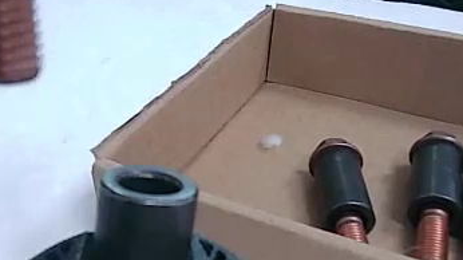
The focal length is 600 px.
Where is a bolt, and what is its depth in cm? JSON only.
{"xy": [335, 161], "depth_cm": 22.9}
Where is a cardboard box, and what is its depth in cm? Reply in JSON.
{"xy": [308, 77], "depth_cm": 30.0}
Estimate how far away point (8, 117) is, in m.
0.32
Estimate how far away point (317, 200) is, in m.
0.24
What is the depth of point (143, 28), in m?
0.41
